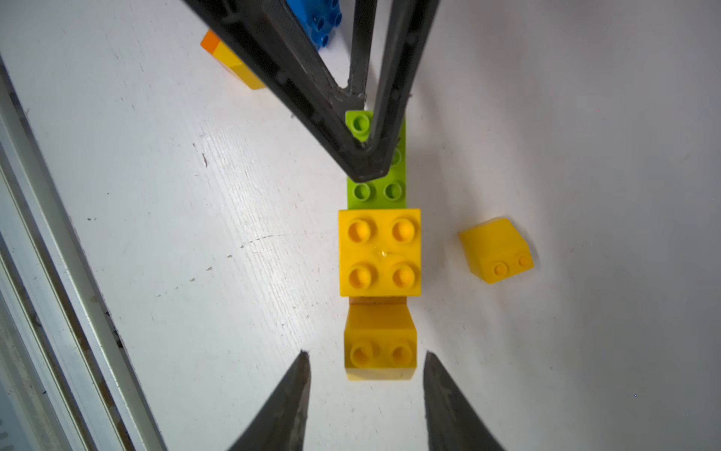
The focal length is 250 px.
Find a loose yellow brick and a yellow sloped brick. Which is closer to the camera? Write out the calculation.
Loose yellow brick: at (495, 250), depth ≈ 16.6 cm
Yellow sloped brick: at (381, 340), depth ≈ 10.4 cm
Comparison: 10.4 < 16.6
Closer to the camera: yellow sloped brick
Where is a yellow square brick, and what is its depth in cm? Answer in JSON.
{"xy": [381, 252], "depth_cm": 9.6}
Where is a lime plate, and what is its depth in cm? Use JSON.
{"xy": [377, 192], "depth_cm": 11.0}
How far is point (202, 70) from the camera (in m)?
0.189
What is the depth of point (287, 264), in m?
0.196
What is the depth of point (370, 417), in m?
0.202
